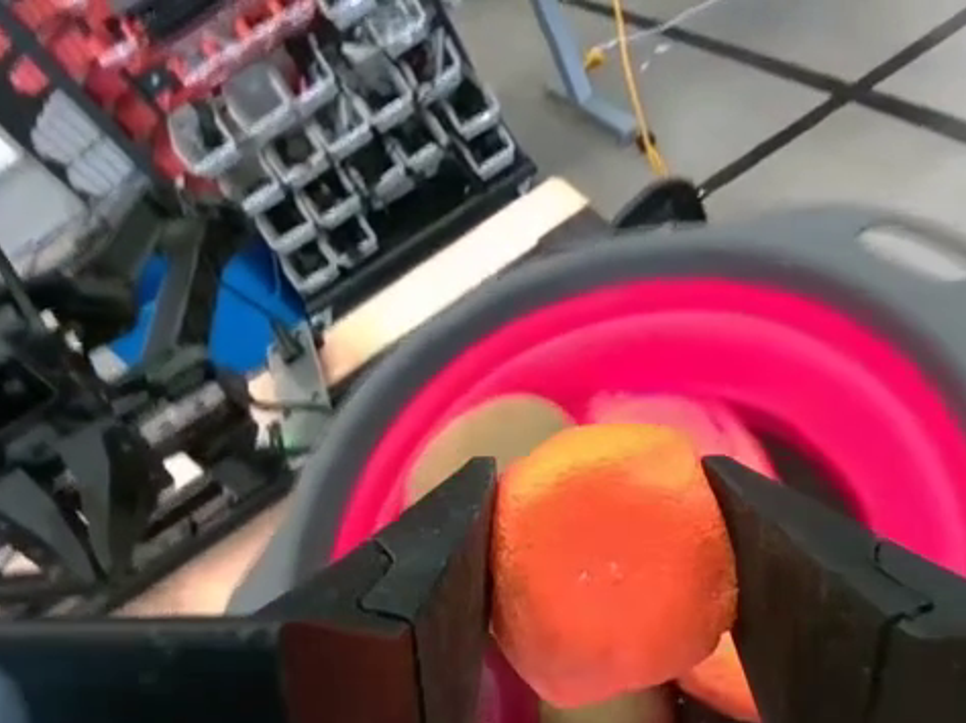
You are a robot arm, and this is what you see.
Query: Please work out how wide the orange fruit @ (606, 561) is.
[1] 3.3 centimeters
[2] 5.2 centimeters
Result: 1
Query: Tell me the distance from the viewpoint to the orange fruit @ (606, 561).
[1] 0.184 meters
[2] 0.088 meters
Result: 2
